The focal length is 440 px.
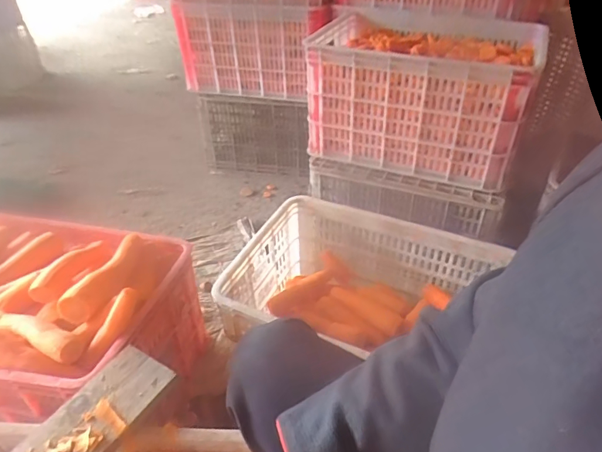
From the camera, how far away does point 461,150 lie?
966mm

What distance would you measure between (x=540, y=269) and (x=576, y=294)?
0.090 ft

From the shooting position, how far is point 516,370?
0.224 m

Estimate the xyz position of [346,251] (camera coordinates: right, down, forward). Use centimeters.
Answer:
(10.8, 6.0, 103.0)

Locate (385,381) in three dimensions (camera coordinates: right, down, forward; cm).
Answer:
(7.2, 13.3, 37.1)

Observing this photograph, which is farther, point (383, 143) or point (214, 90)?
point (214, 90)

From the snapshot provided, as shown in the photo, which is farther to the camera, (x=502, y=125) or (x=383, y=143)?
(x=383, y=143)

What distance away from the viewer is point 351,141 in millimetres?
1061

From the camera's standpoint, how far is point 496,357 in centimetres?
24.0

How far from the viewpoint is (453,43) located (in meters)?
1.055

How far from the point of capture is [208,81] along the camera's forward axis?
1.462 meters

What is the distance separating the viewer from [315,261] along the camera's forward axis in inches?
44.01

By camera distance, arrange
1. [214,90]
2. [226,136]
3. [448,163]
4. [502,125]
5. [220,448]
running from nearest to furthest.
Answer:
[220,448] < [502,125] < [448,163] < [214,90] < [226,136]

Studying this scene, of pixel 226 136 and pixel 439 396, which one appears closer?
pixel 439 396

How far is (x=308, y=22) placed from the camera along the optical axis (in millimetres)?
1326

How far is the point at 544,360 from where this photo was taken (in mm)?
211

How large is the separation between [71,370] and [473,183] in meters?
0.874

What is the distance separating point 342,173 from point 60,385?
2.446ft

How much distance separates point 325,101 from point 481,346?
855 millimetres

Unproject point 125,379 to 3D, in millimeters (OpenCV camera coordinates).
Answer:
(-250, 218, 624)

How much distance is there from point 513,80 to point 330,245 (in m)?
0.511

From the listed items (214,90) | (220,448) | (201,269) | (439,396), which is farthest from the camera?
(214,90)

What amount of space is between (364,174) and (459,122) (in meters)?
0.253
